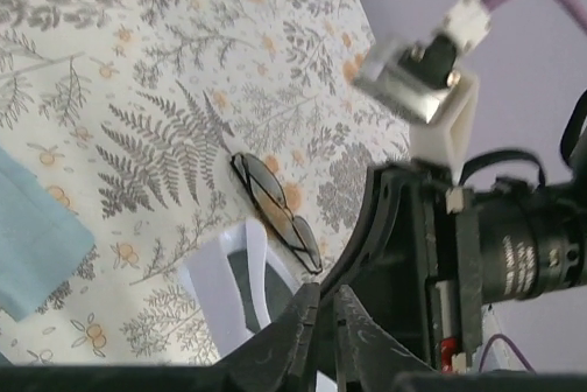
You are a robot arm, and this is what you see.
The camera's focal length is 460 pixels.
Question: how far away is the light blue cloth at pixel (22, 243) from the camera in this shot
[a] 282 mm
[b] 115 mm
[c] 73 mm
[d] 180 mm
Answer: a

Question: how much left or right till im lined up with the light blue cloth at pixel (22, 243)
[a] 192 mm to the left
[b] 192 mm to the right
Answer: a

